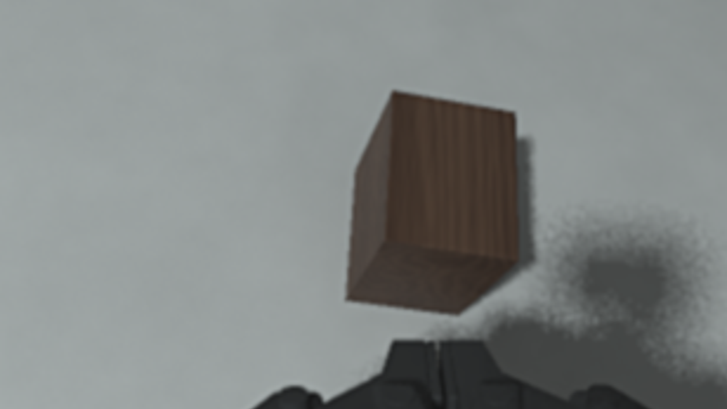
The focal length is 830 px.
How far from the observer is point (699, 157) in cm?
32.4

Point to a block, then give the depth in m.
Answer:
[433, 206], 0.227 m

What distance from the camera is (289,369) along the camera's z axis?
0.25 metres

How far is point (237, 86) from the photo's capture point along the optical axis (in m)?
0.29

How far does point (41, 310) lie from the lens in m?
0.24

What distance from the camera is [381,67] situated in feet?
1.01
